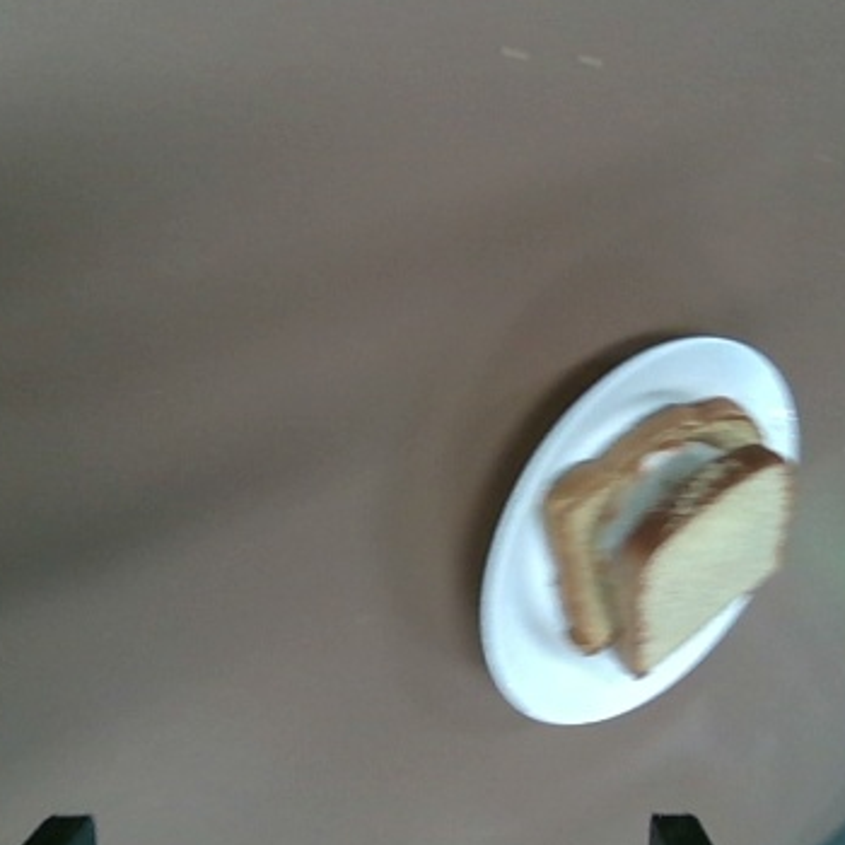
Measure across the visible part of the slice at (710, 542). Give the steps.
Real size: about 11.2 cm
Endpoints: (614, 618), (791, 480)
Apparent size = sqrt((791 - 614)^2 + (618 - 480)^2) = 224 px
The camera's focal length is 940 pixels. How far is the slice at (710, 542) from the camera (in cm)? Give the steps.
Depth = focal length * real size / apparent size = 940 * 11.2 / 224 = 47.0 cm
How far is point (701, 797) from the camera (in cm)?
70.7
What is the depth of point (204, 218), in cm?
32.4
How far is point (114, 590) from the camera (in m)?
0.357
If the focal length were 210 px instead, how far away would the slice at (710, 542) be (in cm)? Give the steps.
Depth = focal length * real size / apparent size = 210 * 11.2 / 224 = 10.5 cm
